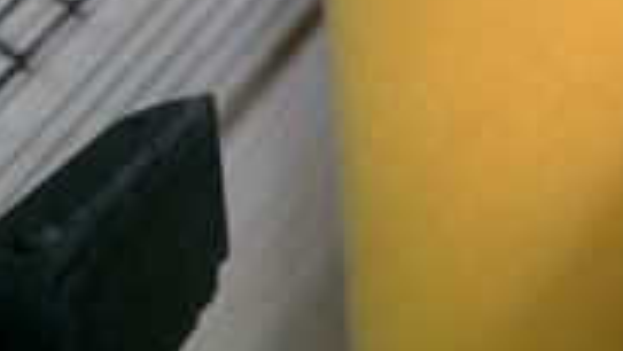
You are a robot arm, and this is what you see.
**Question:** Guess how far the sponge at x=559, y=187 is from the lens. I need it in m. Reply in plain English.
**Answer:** From the lens, the sponge at x=559, y=187 is about 0.112 metres away.

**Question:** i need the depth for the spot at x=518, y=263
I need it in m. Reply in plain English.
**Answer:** The distance from the camera to the spot at x=518, y=263 is 0.112 metres.

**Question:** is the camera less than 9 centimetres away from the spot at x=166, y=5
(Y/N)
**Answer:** N

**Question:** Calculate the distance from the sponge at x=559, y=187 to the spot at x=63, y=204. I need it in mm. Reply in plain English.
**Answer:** The segment joining the sponge at x=559, y=187 and the spot at x=63, y=204 has a length of 71 millimetres.

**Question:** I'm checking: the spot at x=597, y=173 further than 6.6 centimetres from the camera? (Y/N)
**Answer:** Y

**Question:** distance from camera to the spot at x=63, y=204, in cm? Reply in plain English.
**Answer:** The estimated depth of the spot at x=63, y=204 from the camera is 7.3 centimetres.

